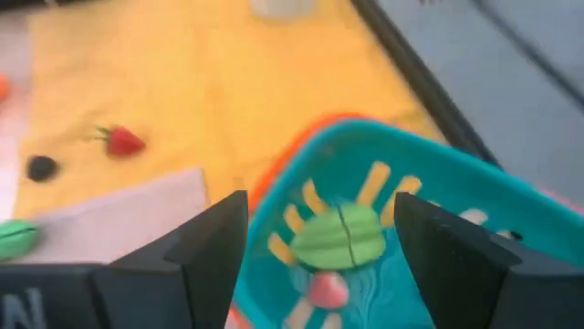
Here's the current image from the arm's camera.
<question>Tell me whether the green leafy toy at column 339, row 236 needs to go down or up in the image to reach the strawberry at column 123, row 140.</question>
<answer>up</answer>
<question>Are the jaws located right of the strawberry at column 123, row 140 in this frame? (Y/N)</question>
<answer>Y</answer>
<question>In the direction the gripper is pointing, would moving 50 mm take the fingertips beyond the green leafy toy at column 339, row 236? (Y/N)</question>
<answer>N</answer>
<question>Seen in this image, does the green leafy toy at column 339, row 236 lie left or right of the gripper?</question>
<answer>right</answer>
